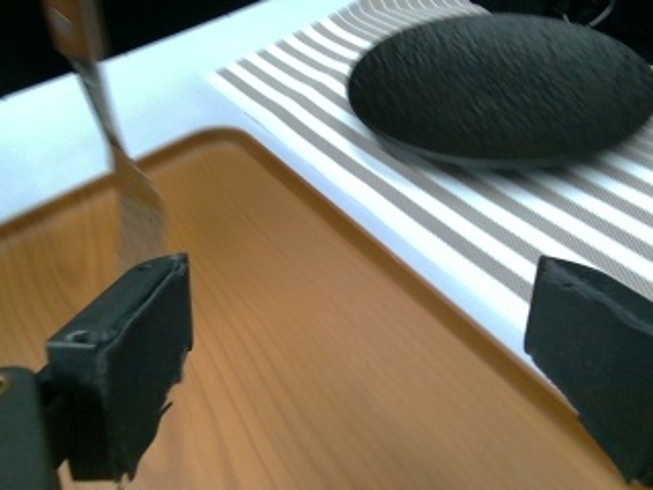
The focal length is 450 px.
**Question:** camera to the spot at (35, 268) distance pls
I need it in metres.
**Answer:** Depth: 0.265 m.

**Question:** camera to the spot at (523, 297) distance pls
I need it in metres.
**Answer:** Depth: 0.225 m.

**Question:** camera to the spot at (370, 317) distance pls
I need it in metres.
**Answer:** Depth: 0.221 m.

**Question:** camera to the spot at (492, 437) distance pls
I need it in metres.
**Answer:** Depth: 0.178 m.

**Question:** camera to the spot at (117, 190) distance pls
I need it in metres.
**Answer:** Depth: 0.304 m.

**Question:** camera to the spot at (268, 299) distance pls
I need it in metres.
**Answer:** Depth: 0.234 m.

